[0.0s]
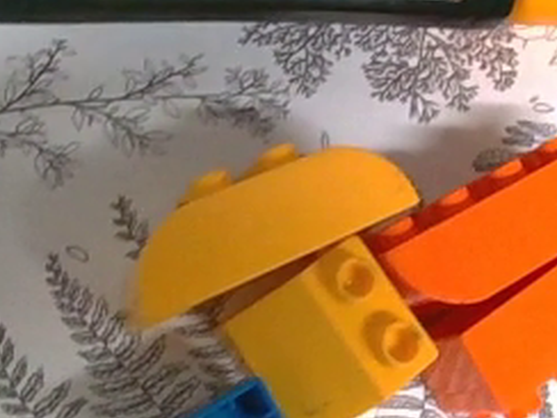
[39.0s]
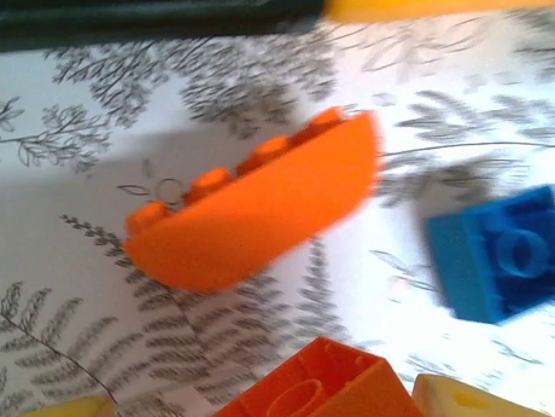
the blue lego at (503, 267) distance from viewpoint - 13 cm
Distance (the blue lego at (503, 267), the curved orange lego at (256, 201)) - 7 cm
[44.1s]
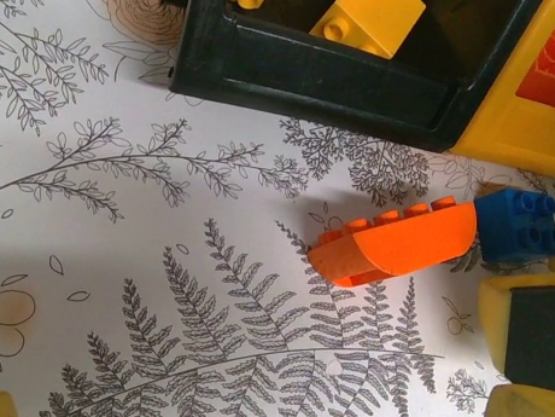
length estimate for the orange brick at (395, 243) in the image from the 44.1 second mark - 7 cm
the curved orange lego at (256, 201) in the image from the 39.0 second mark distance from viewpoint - 10 cm
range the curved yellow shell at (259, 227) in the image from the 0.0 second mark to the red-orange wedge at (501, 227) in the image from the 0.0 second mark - 6 cm
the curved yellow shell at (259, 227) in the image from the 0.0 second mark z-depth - 18 cm
